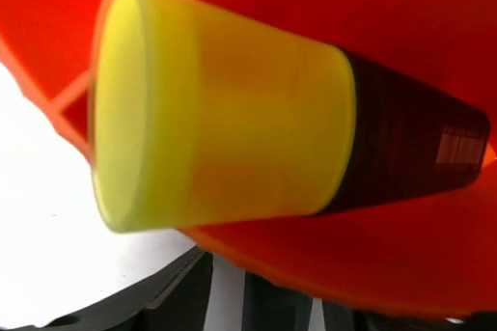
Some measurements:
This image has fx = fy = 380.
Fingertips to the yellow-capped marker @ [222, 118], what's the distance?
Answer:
0.110 metres
